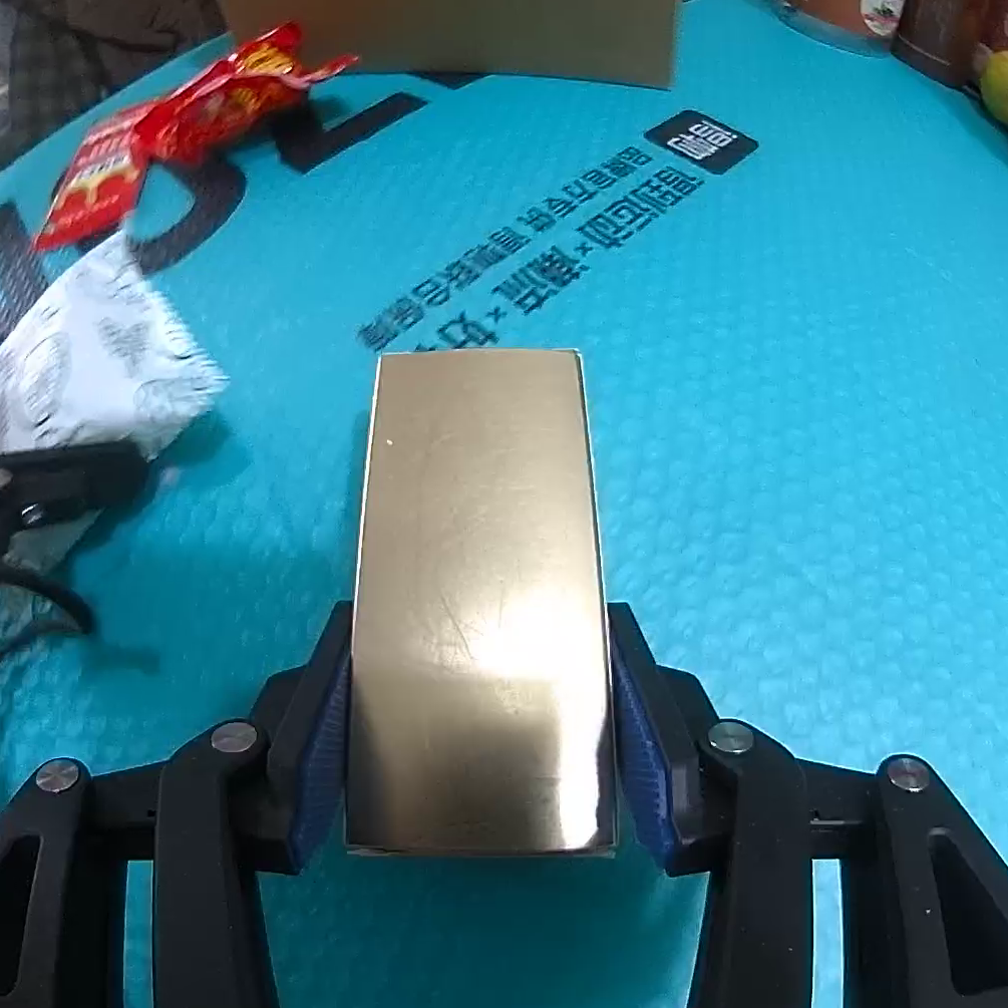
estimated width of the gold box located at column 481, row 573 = 42 millimetres
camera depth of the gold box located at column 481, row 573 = 101 millimetres
